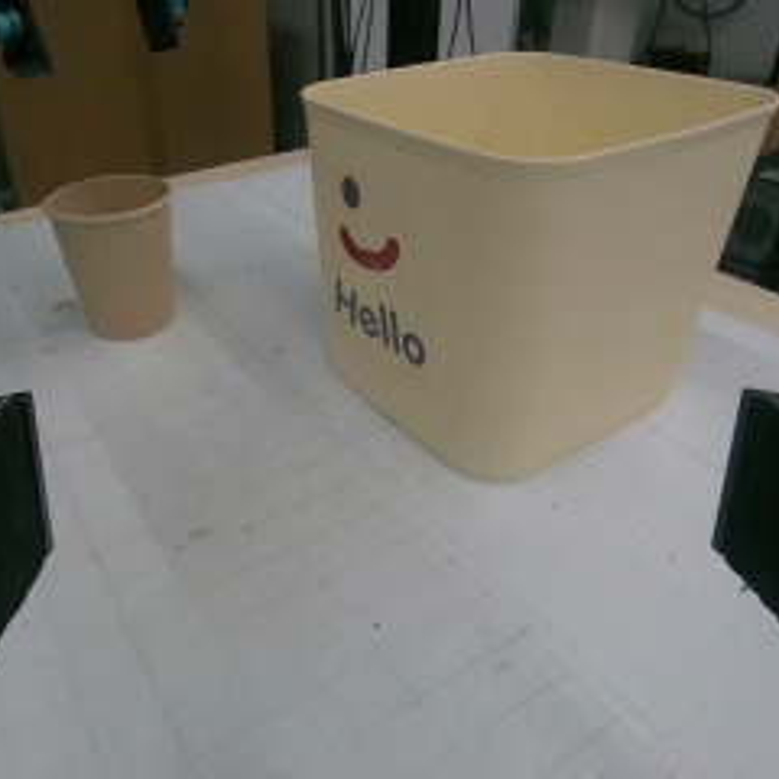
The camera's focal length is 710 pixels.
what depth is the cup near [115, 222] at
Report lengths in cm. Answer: ~37.7 centimeters
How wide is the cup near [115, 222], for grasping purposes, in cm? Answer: ~5.8 centimeters
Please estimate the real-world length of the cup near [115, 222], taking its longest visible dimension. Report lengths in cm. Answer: ~10.2 centimeters
